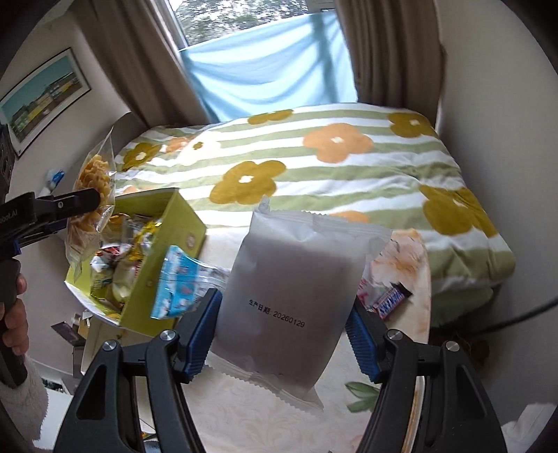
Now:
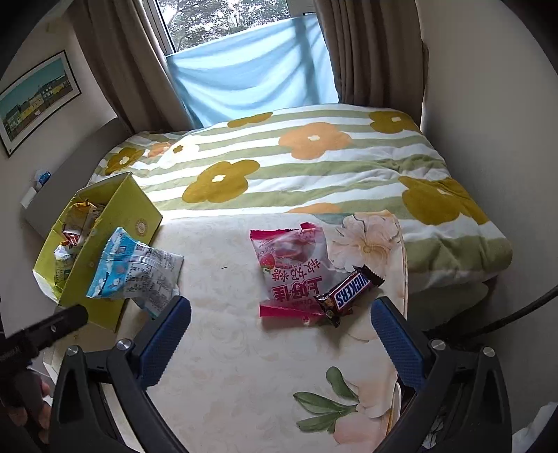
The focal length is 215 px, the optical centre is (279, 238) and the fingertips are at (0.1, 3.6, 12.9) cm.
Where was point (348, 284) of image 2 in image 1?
[387, 298]
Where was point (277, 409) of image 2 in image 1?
[332, 397]
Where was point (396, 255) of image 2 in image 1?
[422, 273]
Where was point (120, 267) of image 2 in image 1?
[185, 288]
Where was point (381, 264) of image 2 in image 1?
[410, 280]
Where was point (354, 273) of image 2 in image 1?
[391, 288]
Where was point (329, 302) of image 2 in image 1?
[375, 313]
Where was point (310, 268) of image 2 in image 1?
[359, 285]
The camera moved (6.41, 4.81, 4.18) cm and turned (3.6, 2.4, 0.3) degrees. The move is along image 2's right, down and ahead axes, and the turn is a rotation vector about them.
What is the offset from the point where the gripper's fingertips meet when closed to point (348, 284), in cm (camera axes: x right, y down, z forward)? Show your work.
Same point in image 1: (387, 298)
Lens distortion: too large to triangulate
Depth by eye ≈ 21.4 cm
Right of the camera ≈ 7.2 cm
Down from the camera ≈ 4.8 cm
From the fingertips = (right, down, depth) − fingertips = (7.2, 4.8, 21.4) − (0.1, 3.6, 12.9) = (7.1, 1.2, 8.5) cm
Between the fingers? no
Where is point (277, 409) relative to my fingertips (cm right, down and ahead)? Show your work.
Same point in image 1: (332, 397)
Lens distortion: too large to triangulate
Depth by eye ≈ 16.6 cm
Right of the camera ≈ -0.3 cm
Down from the camera ≈ 17.4 cm
From the fingertips = (right, down, depth) − fingertips = (-0.3, 17.4, 16.6) − (0.1, 3.6, 12.9) = (-0.4, 13.8, 3.7) cm
Between the fingers? no
